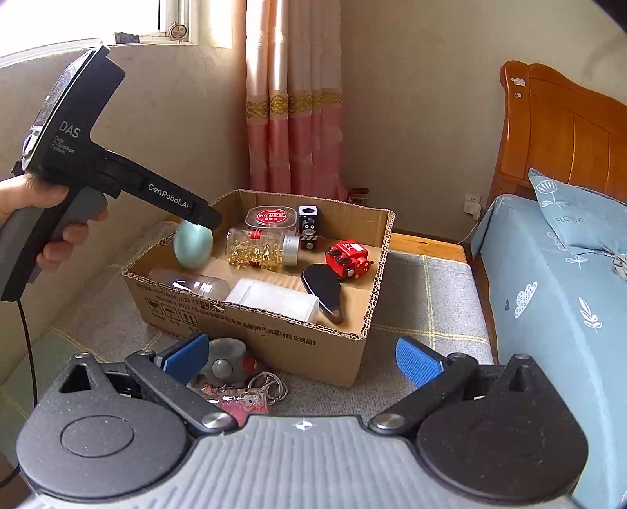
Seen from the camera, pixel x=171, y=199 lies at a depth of eighteen centimetres.
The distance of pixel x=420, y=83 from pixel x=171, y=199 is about one hundred twenty-nine centimetres.
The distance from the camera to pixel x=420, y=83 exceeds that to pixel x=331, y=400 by seventy-seven centimetres.
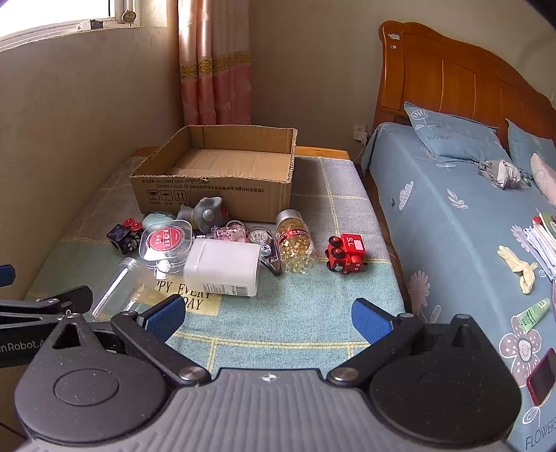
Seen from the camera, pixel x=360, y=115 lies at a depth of one hundred thirty-eight centimetres.
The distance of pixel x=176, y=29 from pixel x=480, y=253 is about one hundred eighteen centimetres.
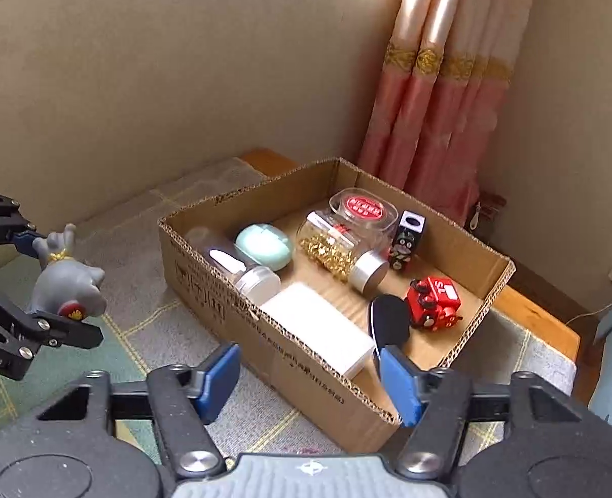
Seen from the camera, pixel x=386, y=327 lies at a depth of thirty-two centimetres.
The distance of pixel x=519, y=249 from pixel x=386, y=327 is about one hundred twenty-three centimetres.
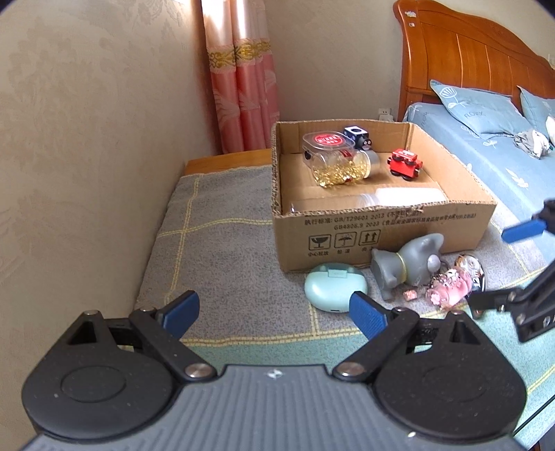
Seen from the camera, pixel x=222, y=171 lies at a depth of forty-three centimetres.
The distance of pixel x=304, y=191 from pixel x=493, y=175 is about seventy-five centimetres.
